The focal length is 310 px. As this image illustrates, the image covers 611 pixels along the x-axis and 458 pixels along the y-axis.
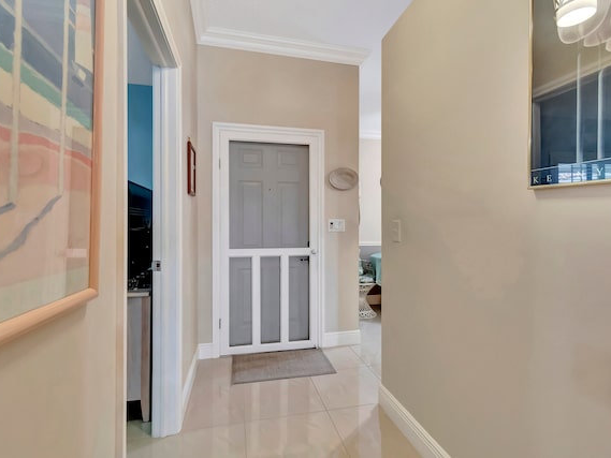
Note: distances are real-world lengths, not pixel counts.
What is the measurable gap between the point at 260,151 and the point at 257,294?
134 cm

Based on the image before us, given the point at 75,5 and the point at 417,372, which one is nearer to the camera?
the point at 75,5

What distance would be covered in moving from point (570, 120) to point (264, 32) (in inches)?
102

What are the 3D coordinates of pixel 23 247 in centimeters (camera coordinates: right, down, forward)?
(-47, 3, 52)

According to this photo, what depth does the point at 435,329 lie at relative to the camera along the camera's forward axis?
152cm

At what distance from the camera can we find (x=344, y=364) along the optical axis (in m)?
2.64

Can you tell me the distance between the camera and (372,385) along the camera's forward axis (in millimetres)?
2299

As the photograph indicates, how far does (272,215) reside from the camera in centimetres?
293

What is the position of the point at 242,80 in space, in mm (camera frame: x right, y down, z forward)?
(-578, -1359, 2831)

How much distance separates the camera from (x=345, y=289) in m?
3.05

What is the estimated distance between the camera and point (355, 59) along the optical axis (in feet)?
9.86

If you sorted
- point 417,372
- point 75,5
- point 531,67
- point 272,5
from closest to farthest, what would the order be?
point 75,5 < point 531,67 < point 417,372 < point 272,5

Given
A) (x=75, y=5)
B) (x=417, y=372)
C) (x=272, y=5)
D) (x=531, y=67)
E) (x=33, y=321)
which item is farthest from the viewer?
(x=272, y=5)

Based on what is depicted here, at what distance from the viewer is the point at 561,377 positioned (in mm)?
949

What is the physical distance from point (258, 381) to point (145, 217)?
59.2 inches

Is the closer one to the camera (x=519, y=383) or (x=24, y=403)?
(x=24, y=403)

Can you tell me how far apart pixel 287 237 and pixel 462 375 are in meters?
1.92

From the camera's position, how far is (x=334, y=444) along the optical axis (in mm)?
1704

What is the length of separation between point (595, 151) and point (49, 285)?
136 cm

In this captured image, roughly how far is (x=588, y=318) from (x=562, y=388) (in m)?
0.26

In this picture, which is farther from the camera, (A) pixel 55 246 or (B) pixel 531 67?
(B) pixel 531 67

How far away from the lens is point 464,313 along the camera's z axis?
1.34 m

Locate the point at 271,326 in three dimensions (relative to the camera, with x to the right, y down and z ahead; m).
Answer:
(-0.32, 0.93, 2.94)
